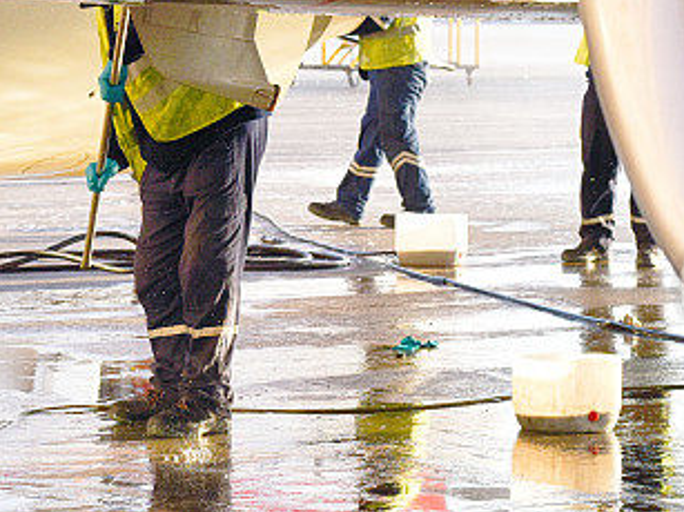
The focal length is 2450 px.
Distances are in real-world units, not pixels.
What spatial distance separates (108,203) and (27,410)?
34.4ft

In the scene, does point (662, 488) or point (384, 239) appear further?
point (384, 239)

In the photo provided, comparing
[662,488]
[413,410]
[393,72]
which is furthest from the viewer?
[393,72]

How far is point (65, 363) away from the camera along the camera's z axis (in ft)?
29.3

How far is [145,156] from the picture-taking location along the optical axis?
745 cm

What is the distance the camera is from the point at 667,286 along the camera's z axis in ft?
39.0

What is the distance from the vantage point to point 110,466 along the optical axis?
22.1 feet

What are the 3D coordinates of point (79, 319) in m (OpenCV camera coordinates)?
(-1.12, 0.27, 10.45)

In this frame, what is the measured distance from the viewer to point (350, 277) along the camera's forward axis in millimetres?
12254

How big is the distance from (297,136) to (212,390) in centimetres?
2087

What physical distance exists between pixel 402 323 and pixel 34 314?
164 cm

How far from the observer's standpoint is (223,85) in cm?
653

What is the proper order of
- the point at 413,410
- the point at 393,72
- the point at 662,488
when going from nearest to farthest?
the point at 662,488 < the point at 413,410 < the point at 393,72

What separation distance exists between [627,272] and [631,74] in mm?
9342

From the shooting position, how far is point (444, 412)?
7782mm

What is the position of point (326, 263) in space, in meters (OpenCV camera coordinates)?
(-0.08, 0.04, 12.83)

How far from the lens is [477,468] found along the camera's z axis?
6.70 metres

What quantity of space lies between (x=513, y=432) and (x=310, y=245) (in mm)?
6102

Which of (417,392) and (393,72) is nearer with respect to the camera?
(417,392)

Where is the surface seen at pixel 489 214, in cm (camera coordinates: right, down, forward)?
(101, -28, 1680)

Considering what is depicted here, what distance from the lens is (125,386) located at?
8.36 m

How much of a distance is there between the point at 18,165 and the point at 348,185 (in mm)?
4443

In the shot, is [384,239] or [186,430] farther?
[384,239]
